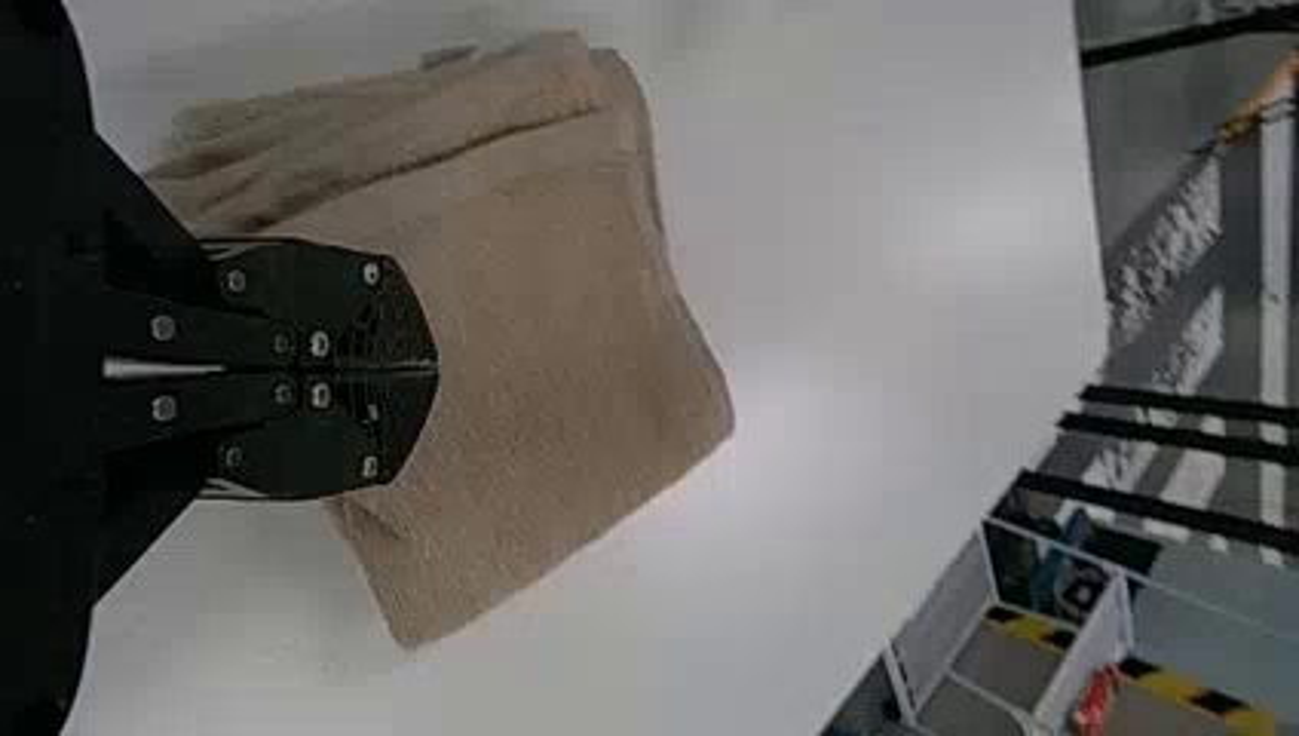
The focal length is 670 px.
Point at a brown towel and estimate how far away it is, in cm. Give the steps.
Pixel: (476, 173)
Edges: (365, 80), (606, 529)
Size in pixels = √((606 − 365)² + (529 − 80)²) = 510 px
Physical size ≈ 19.2 cm
Depth = focal length × physical size / size in pixels = 670 × 19.2 / 510 = 25.2 cm
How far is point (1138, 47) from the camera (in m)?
1.339
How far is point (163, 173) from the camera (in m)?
0.208
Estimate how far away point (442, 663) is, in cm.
29.0
